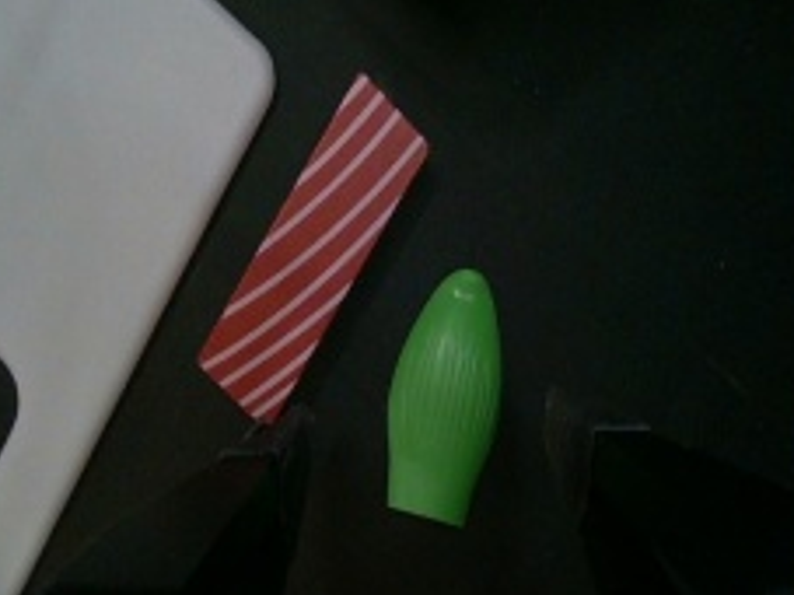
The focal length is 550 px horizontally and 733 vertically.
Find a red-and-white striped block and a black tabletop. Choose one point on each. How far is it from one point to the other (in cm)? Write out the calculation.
Red-and-white striped block: pixel (320, 246), depth ~ 15.8 cm
Black tabletop: pixel (687, 124), depth ~ 16.9 cm
Gap across the image ~ 11.6 cm
Depth gap = 16.9 - 15.8 = 1.1 cm
Total distance = sqrt(gap across the image**2 + depth gap**2) = sqrt(11.6**2 + 1.1**2) = 11.7 cm
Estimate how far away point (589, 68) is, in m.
0.165
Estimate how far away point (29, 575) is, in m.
0.163
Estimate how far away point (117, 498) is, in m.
0.164
